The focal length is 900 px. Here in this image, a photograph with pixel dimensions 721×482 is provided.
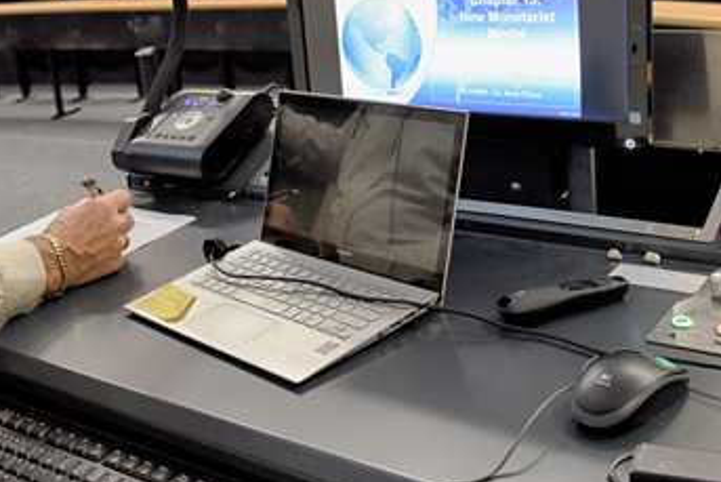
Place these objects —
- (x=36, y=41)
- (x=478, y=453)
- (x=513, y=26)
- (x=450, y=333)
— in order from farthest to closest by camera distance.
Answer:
(x=36, y=41)
(x=513, y=26)
(x=450, y=333)
(x=478, y=453)

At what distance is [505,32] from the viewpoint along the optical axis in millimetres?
1063

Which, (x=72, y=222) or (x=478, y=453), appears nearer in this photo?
(x=478, y=453)

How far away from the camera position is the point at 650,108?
1.01m

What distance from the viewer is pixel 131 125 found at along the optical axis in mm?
1432

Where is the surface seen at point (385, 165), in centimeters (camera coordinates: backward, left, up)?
(-97, -3, 8)

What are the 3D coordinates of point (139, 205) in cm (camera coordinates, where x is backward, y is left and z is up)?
(-135, 34, 5)

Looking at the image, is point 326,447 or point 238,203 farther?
point 238,203

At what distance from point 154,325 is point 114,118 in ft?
11.7

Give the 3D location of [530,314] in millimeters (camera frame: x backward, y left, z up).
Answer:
(-878, -162, -69)

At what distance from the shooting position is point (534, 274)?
1.00m

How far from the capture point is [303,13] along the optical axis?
48.0 inches

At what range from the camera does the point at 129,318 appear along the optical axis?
982 millimetres

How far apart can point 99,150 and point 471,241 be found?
9.79ft

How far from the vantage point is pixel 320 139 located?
3.41ft

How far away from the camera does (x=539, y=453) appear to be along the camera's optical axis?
2.29ft

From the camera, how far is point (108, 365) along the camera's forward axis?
0.89 meters

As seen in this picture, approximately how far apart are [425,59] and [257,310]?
406 millimetres

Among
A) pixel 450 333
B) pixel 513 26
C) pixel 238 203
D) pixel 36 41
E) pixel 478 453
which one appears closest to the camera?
pixel 478 453

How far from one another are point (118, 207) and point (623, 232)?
61cm

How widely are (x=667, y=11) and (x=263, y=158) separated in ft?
6.92

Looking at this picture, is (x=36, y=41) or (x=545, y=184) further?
(x=36, y=41)

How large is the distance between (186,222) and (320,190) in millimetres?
290
